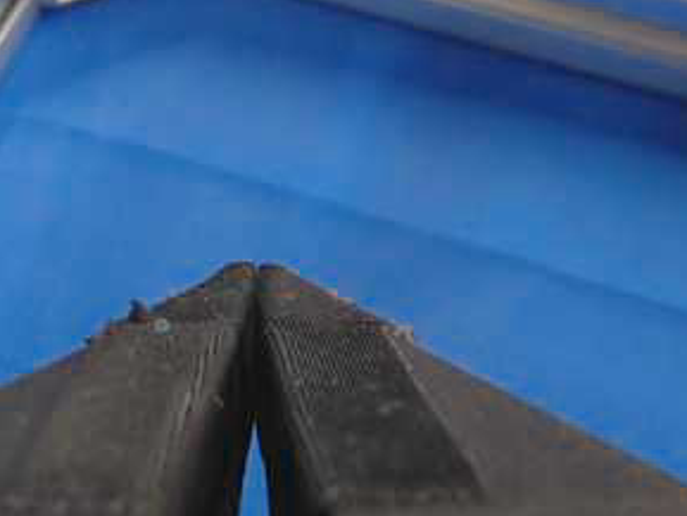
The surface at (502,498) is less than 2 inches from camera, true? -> nope
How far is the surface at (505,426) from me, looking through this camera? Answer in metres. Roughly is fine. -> 0.09 metres
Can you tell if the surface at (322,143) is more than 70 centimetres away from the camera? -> nope
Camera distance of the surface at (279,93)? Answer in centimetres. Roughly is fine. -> 31 centimetres
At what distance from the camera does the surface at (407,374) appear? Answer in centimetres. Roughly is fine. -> 11 centimetres
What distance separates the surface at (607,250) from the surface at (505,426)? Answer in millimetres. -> 209 millimetres
